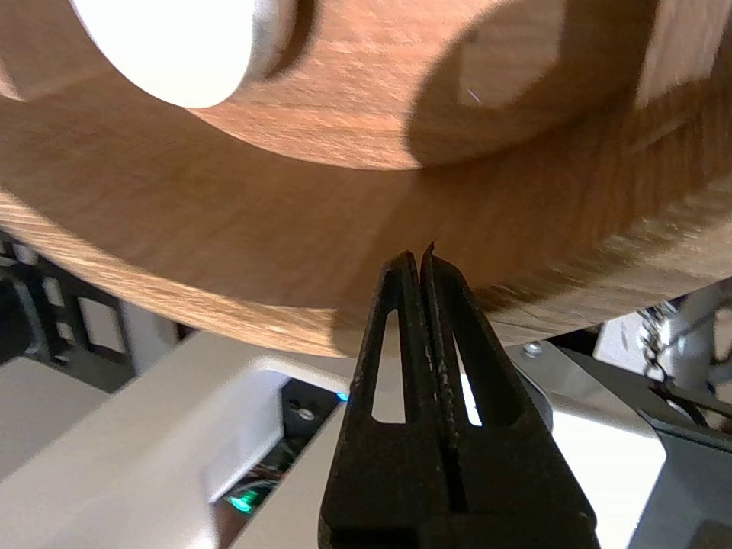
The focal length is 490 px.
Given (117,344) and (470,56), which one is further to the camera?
(117,344)

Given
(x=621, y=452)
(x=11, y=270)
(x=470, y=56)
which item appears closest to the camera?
(x=470, y=56)

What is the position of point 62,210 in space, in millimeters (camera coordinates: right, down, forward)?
(-109, -23, 175)

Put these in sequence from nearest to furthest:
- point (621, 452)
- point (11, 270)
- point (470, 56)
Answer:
point (470, 56) → point (621, 452) → point (11, 270)

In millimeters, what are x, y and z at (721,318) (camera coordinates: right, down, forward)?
(359, 44, 497)

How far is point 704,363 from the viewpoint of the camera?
505 mm

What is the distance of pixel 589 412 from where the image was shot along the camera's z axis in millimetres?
248

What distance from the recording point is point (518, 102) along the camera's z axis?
0.17 m

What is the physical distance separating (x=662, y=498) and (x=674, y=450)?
0.03 metres

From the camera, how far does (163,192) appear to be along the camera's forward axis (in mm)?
195

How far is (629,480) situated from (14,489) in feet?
0.93

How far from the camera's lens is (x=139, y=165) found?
0.20 m

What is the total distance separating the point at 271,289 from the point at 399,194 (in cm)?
6.2

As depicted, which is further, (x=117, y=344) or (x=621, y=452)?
(x=117, y=344)

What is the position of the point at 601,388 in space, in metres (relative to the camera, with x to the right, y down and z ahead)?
(0.127, 0.061, 0.264)

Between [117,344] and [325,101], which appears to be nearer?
[325,101]

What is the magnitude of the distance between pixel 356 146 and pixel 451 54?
0.05 metres

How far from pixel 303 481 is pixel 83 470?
96mm

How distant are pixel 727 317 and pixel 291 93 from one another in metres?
0.51

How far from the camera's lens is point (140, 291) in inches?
6.79

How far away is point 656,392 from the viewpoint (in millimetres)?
268

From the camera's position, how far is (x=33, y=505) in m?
0.20

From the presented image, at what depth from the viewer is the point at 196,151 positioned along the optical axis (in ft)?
0.70
